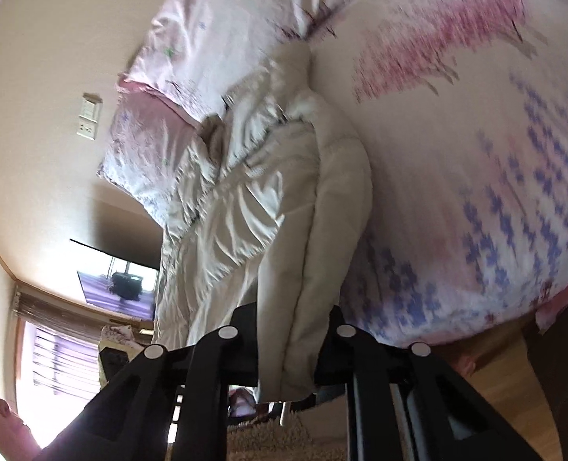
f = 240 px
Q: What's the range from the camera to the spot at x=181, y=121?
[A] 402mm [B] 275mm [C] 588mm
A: [C] 588mm
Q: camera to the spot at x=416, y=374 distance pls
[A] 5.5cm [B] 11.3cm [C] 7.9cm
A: [A] 5.5cm
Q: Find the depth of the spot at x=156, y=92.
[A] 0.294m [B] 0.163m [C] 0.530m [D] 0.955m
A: [C] 0.530m
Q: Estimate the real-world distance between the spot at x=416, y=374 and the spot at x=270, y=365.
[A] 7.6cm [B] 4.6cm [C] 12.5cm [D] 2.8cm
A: [B] 4.6cm
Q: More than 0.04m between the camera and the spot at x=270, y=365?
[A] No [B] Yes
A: [B] Yes
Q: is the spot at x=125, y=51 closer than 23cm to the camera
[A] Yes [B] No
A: [B] No
